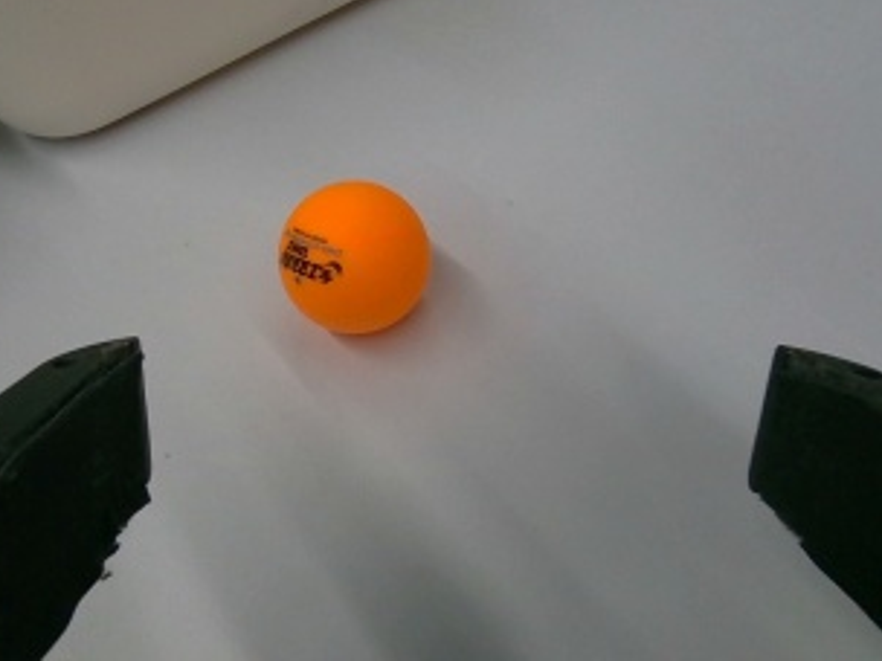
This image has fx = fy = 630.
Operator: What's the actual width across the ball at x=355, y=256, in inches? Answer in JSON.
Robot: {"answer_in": 1.5}
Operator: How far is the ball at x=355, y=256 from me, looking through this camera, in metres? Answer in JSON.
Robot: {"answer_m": 0.150}
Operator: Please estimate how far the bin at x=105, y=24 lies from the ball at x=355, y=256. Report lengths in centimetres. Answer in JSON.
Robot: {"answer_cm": 13.7}
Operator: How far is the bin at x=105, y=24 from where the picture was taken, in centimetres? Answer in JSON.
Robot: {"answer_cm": 21.3}
